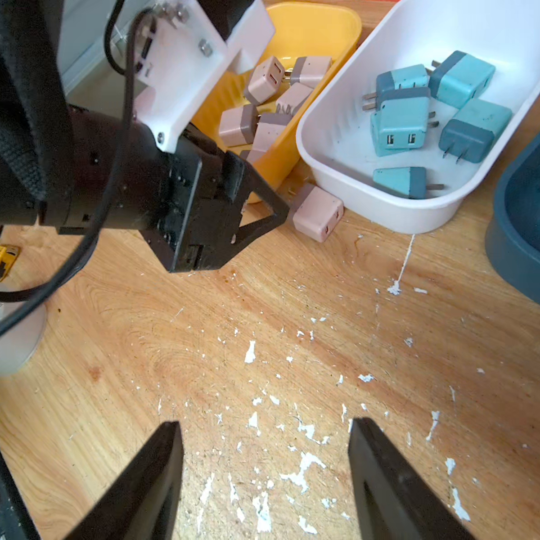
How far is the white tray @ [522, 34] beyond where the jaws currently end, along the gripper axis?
approximately 30.9 centimeters
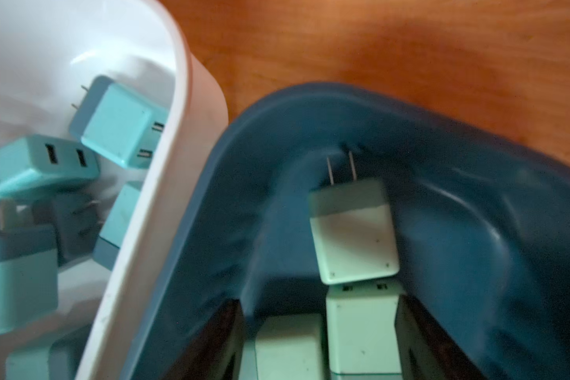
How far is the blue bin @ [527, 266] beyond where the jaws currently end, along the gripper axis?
approximately 3.3 centimeters
